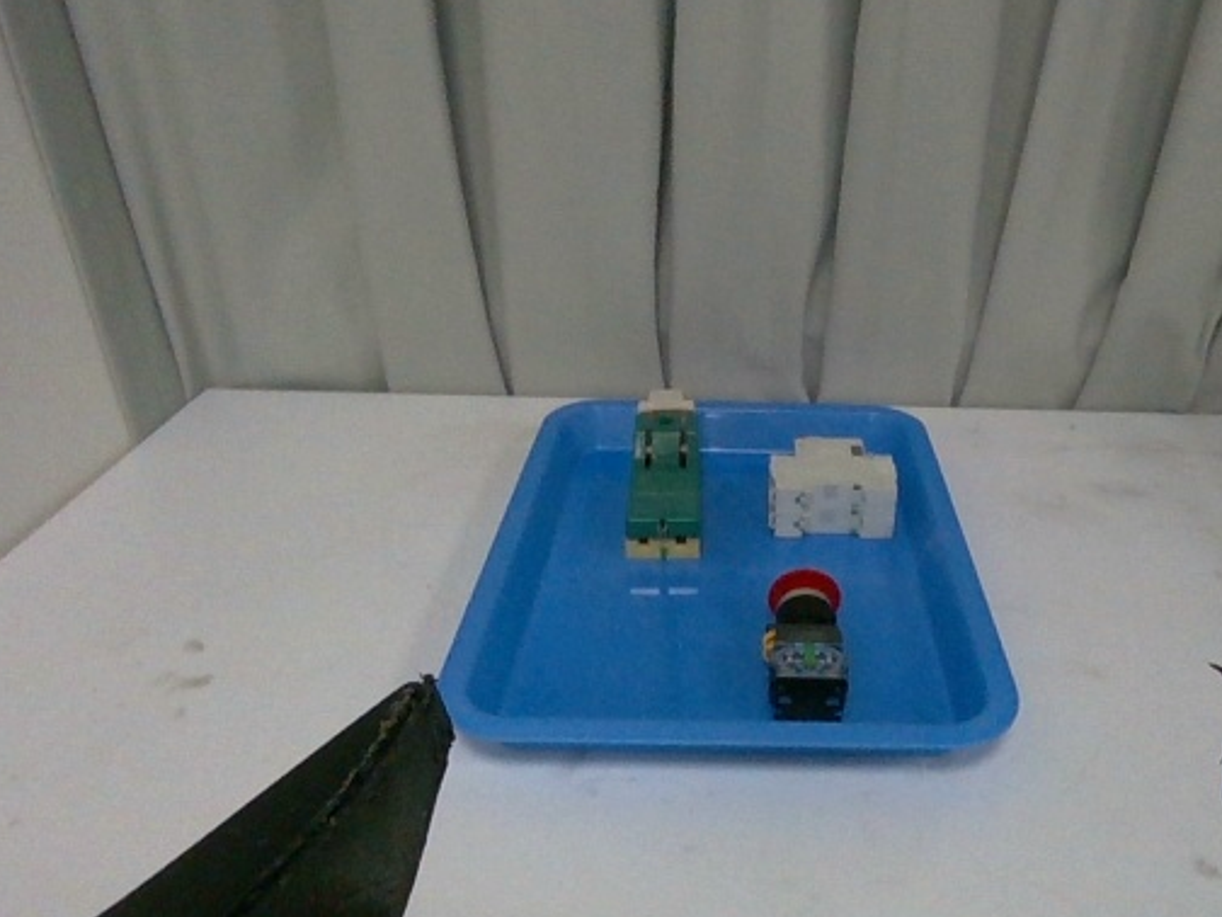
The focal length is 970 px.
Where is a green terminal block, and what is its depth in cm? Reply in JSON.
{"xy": [665, 522], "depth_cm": 55.6}
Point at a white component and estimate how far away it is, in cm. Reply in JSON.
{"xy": [830, 486], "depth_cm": 57.9}
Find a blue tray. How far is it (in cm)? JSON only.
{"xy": [587, 644], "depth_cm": 50.3}
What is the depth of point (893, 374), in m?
0.74
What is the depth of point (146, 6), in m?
0.59
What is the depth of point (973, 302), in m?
0.71
